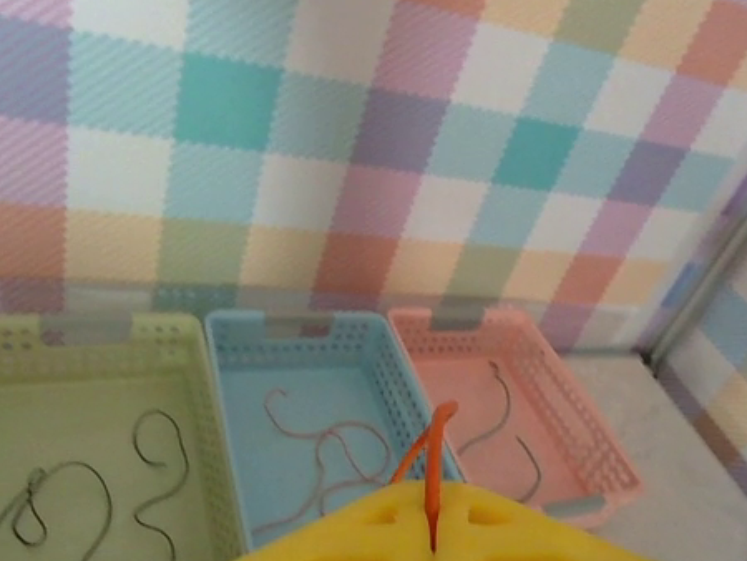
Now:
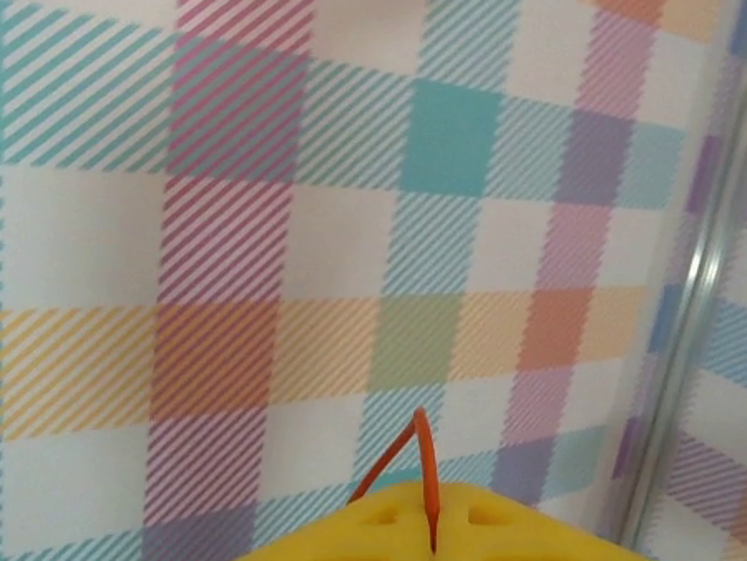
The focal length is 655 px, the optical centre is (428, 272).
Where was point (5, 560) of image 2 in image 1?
[285, 71]
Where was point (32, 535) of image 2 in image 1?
[304, 59]
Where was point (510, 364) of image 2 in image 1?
[672, 62]
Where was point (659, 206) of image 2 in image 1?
out of view
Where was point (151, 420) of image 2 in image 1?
out of view
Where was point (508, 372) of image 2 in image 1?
[668, 70]
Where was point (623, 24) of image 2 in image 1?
out of view
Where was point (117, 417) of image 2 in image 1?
out of view
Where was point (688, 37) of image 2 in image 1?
out of view
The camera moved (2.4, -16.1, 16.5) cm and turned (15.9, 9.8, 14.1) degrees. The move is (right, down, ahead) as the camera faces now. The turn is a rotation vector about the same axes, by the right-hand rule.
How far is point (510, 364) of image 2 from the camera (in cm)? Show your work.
Match in image 1: (672, 62)
Lens distortion: small
Corrected for the turn = (672, 62) rotated by (-15.9, -9.8, -14.1) degrees = (511, 219)
Shift in y = 219 - 364 = -145 px
Pixels from centre = 219 - 272 = -53 px
Depth = (focal length * move down - pixels from centre * move ahead) / shift = (655 * (-16.1) - (-53) * 16.5) / (-145) = (-10545.5 - (-874.5)) / (-145) = -9671 / (-145) = 66.7 cm
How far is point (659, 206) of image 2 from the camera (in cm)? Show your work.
Match in image 1: out of view, so can't triangulate
Estimated depth ~ 71.5 cm
